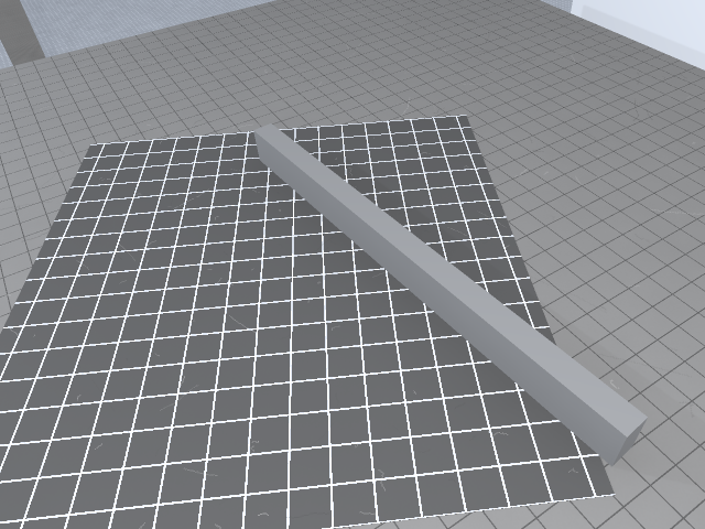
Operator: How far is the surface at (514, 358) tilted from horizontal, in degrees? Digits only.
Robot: 90
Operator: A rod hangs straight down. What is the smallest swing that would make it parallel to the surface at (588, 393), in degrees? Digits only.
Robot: 90
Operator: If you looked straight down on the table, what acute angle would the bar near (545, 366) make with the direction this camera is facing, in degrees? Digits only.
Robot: 32
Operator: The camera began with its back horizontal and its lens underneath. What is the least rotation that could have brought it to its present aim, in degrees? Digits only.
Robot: 46
